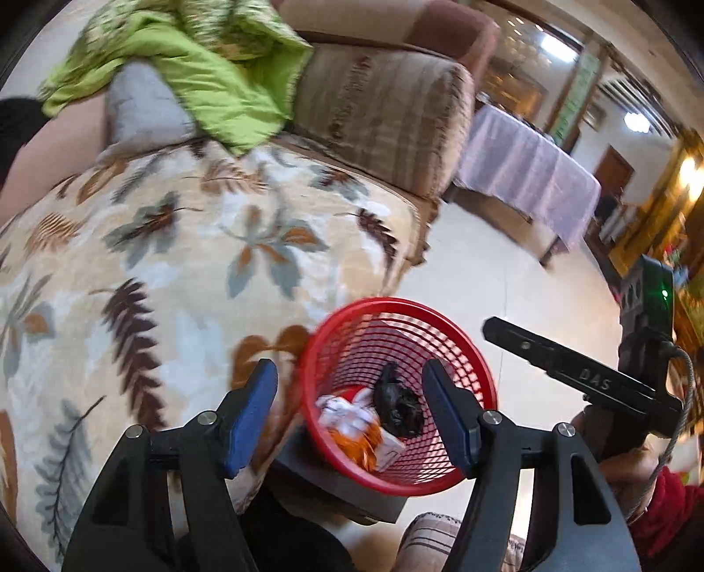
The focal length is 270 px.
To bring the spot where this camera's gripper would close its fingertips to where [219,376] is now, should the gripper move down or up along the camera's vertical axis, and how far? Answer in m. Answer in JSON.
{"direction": "down", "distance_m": 0.036}

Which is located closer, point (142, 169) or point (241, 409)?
point (241, 409)

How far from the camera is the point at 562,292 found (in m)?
1.42

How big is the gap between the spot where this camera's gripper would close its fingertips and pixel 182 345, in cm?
16.8

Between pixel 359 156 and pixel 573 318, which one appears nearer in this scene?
pixel 359 156

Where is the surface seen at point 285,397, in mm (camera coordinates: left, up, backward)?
(59, -95, -230)

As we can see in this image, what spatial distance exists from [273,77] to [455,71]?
0.47m

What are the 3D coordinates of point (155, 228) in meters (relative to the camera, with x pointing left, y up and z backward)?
(0.265, 0.088, -0.290)

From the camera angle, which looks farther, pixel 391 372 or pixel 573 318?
pixel 573 318

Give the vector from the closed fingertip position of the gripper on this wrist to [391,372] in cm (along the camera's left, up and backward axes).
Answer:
(-5.6, -7.2, -22.2)

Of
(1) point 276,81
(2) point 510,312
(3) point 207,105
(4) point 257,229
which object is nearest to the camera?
(4) point 257,229

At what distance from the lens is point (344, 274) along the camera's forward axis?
336mm

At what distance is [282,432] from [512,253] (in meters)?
1.75

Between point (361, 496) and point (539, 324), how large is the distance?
123.0 centimetres

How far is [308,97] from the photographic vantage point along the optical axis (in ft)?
1.85

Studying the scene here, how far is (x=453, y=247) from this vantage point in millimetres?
1320

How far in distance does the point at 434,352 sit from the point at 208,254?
0.985 feet

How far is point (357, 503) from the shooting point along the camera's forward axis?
0.959 feet

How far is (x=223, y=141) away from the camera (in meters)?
0.49

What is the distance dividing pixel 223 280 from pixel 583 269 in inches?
113.12

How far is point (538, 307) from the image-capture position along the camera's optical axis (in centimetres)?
120.8

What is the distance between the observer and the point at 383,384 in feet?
1.12

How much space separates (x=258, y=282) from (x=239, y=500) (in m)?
0.22

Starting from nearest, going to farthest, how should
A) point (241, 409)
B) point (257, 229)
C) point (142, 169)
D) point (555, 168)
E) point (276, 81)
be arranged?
point (241, 409), point (257, 229), point (142, 169), point (276, 81), point (555, 168)

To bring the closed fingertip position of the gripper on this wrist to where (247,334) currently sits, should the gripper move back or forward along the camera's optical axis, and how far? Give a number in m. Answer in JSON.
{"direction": "forward", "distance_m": 0.107}

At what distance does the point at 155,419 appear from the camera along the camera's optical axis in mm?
156

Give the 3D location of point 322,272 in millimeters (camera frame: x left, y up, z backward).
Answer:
(33, 25, -320)
